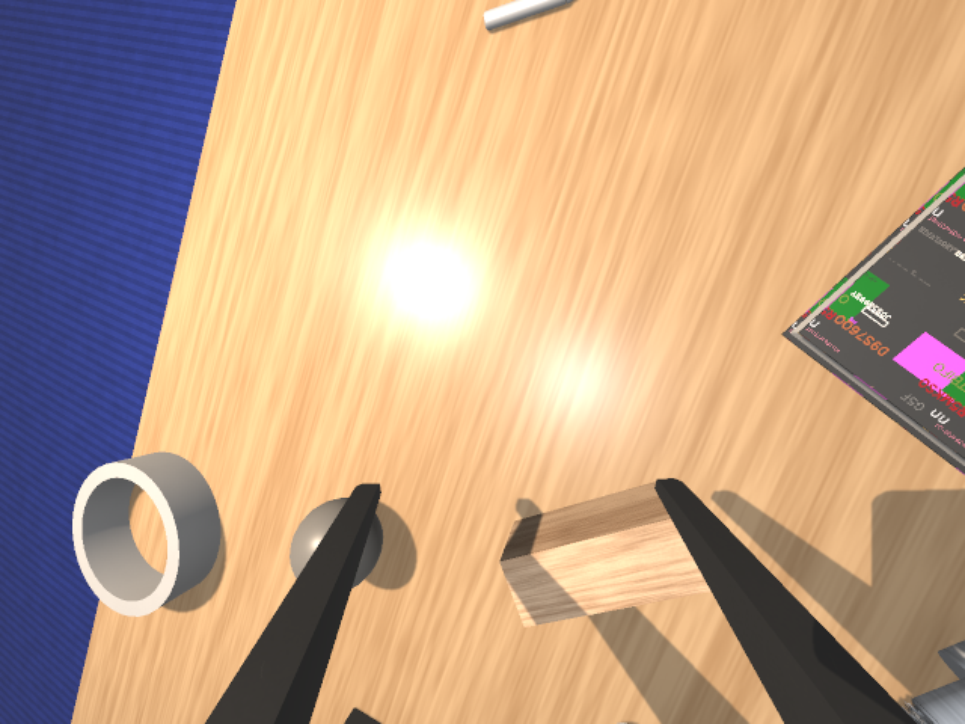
Prompt: how far from the bolt are the gripper tips right now
Report lengths in cm. A rough figure will do. Use a full sentence.
Response: The gap between the jaw tips and the bolt is about 17 centimeters.

Prompt: Should the end effector go left or right so it's aligned with the block @ (597, 558)? Use a full sentence.
Response: For alignment with the block @ (597, 558), the direction of travel is right.

Prompt: L/R offset to the roll of tape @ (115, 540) from the tips? Report lengths in cm. A rough figure will do. Use a full sentence.
Response: The side offset from the fingertips to the roll of tape works out to 26 centimeters left.

Prompt: Give the two-axis move, ignoring depth, that centers the gripper on point (938, 112). Report lengths in cm. A rough figure will do. Use a full sentence.
Response: You point straight at point (938, 112) after moving 16 centimeters right and 11 centimeters up.

Prompt: In which direction and by how much should the end effector translate sideways to align with point (169, 408)? Report lengths in cm. A rough figure will do. Use a full sentence.
Response: The off-center distance of point (169, 408) from the gripper centerline is 22 centimeters left.

Prompt: Shift the hand to face point (811, 420): how much over and up or down? Report lengths in cm. A rough figure will do. Use a full sentence.
Response: To point right at point (811, 420), I need to shift 12 centimeters right and 0 centimeters up.

Prompt: Vertical misalignment, gripper frame, to the roll of tape: how much and which way? Report lengths in cm. A rough figure will do. Use a full sentence.
Response: On the wrist cam picture, the roll of tape is away from where the fingers aim, vertically, by 13 centimeters down.

Prompt: Would you say the end effector should go up or down, in its camera view, to point directly at the block @ (597, 558)? Use a full sentence.
Response: From the wrist cam's viewpoint, getting the tool on the block @ (597, 558) means going down.

